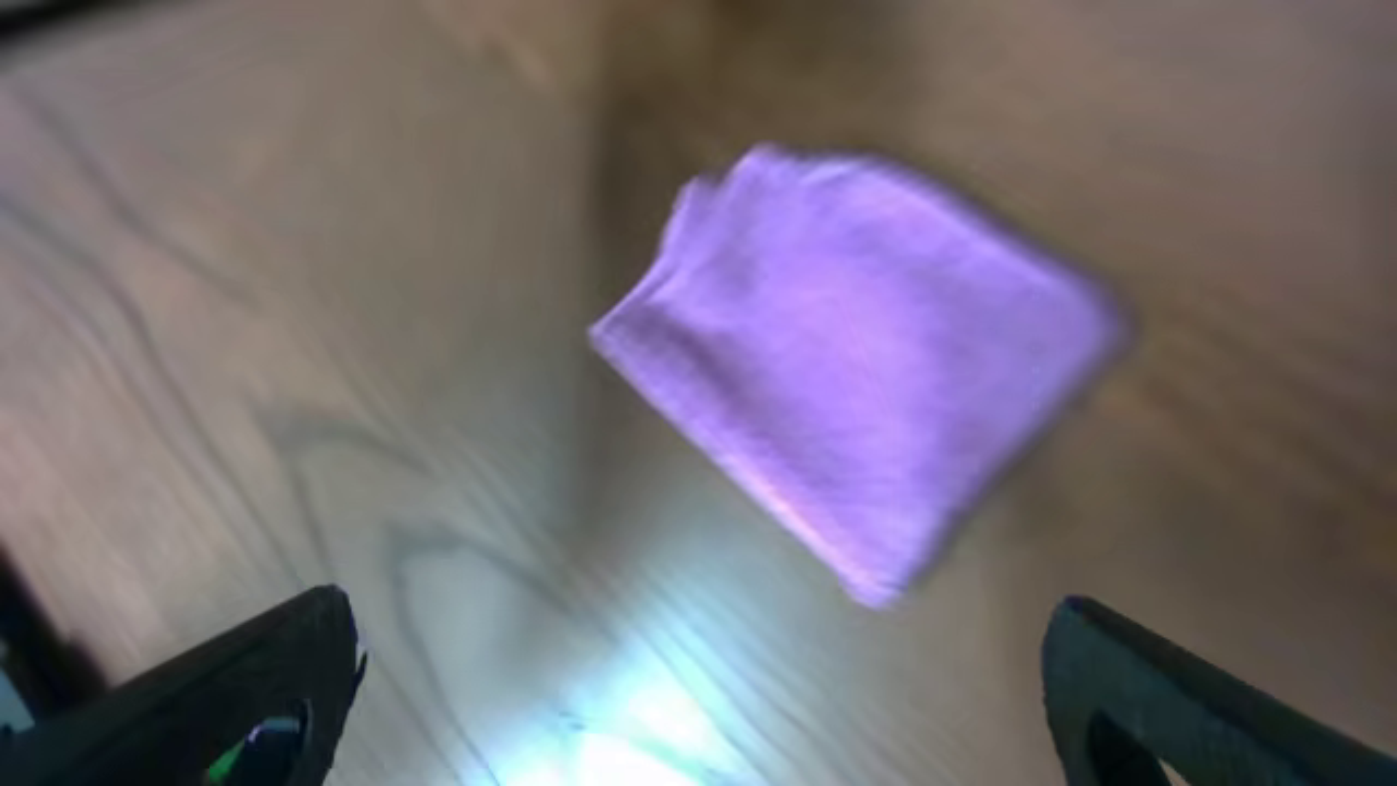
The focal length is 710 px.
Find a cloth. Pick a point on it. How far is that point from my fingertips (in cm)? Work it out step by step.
Where the fingertips would meet: at (690, 650), depth: about 9.5 cm
Cloth: at (845, 335), depth: about 25.0 cm
Ahead = object depth - fingertip depth = 25.0 - 9.5 = 15.5 cm
Right of the fingertips: about 5.4 cm
Down from the fingertips: about -5.4 cm
Distance = sqrt(ahead^2 + right^2 + down^2) = sqrt(15.5^2 + 5.4^2 + (-5.4)^2) = 17.3 cm
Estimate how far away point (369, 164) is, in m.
0.375
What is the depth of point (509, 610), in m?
0.301
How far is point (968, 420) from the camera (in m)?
0.231
